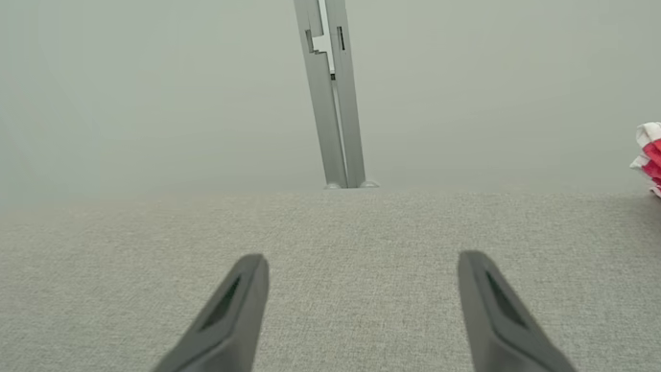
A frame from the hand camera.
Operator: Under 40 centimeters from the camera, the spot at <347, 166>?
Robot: No
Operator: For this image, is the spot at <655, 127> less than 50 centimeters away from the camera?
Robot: Yes
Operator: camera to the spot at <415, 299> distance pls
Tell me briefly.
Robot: 30.8 centimeters or so.
